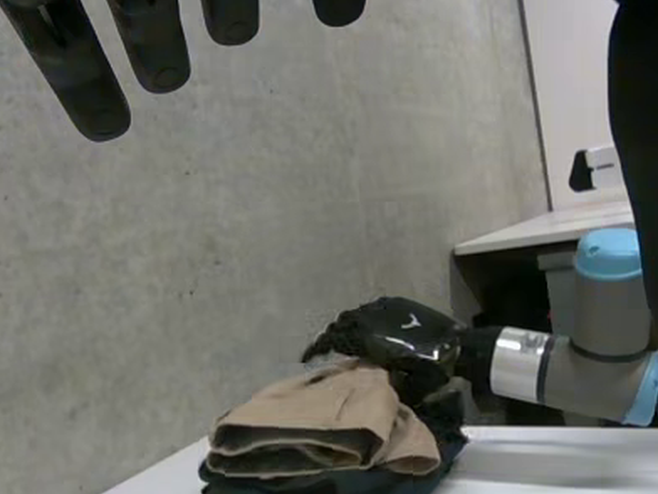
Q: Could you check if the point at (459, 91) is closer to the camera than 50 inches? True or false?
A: False
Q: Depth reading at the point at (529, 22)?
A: About 101 inches
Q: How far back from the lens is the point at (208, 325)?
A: About 39 inches
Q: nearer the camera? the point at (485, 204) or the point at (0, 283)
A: The point at (0, 283)
